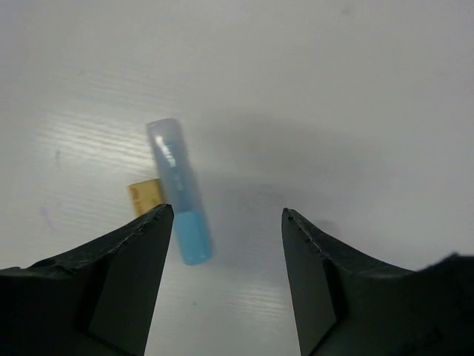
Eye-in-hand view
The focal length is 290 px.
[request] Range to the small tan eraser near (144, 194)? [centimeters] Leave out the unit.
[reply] 22.5
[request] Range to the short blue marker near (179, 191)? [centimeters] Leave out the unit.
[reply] 22.7
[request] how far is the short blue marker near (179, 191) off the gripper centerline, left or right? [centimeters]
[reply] left 3.9
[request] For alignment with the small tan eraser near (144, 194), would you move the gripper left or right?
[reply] left
